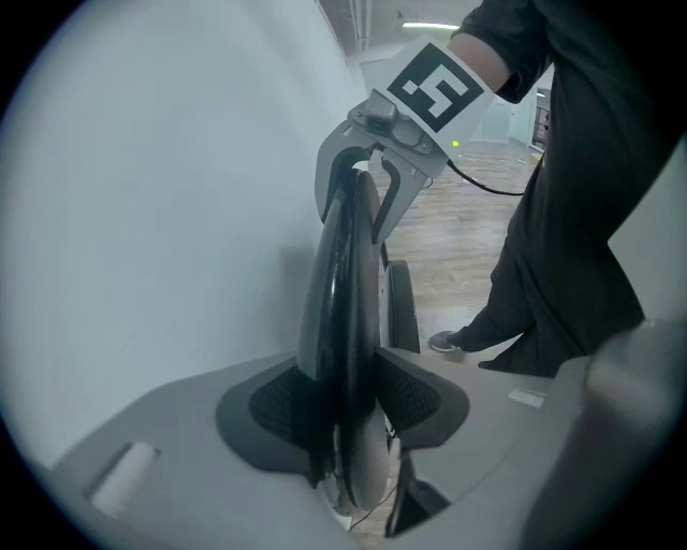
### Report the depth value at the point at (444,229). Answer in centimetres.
around 133.4 cm

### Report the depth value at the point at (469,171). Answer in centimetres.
around 195.3 cm

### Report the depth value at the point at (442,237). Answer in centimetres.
around 127.7 cm

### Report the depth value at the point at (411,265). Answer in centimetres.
around 118.6 cm

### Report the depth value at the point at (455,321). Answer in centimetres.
around 85.4 cm

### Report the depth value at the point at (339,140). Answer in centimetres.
around 13.2 cm

